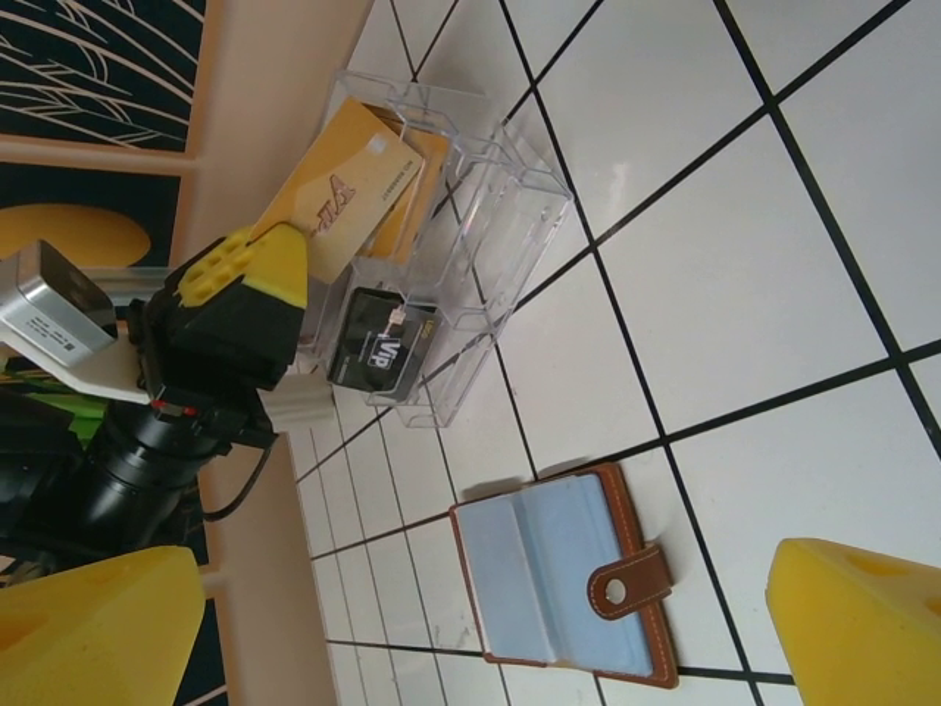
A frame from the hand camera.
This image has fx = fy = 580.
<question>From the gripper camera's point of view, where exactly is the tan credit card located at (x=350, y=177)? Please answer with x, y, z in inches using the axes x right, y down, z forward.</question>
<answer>(-2.4, -3.6, 11.5)</answer>
